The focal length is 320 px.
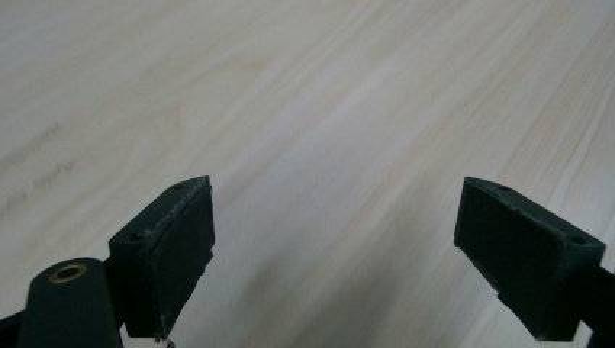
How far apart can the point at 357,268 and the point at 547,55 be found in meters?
0.167

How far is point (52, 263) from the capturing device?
5.14 inches

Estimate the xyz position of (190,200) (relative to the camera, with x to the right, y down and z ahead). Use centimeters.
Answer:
(-3.0, 0.7, 8.1)

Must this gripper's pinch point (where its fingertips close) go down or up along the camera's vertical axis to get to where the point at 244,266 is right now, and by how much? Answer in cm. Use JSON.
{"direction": "down", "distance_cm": 3.0}

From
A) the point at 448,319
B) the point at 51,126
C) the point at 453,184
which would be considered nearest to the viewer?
the point at 448,319

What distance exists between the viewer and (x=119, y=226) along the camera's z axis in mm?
135

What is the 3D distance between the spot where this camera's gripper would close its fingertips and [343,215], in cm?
2.7

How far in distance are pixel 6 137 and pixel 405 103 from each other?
20.8 centimetres

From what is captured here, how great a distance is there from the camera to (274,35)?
7.56 inches

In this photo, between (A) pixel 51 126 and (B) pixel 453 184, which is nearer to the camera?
(B) pixel 453 184

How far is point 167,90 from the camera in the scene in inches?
6.82

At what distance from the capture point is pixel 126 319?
0.067m

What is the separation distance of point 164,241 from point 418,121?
0.439ft

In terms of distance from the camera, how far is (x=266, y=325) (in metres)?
0.118

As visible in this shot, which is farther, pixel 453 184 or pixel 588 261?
pixel 453 184

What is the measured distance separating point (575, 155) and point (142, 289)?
0.185 meters

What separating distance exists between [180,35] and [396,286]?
0.612 ft

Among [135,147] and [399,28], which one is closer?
[135,147]

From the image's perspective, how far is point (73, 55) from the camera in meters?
0.188

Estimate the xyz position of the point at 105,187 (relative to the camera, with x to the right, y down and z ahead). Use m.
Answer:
(-0.095, 0.006, 0.146)

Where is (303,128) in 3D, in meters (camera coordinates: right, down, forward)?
(-0.002, -0.023, 0.159)

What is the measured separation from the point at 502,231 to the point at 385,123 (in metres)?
0.091

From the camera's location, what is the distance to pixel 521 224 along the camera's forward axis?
0.237 feet

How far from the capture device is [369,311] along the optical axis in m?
0.120

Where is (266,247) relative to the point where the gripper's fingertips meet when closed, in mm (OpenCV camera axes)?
(-27, 23, 19)

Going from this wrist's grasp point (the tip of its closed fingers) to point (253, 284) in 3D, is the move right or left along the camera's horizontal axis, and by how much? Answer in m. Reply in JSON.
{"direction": "left", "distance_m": 0.031}

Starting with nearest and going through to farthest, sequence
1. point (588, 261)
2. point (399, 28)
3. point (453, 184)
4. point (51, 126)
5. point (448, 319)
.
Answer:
point (588, 261)
point (448, 319)
point (453, 184)
point (51, 126)
point (399, 28)
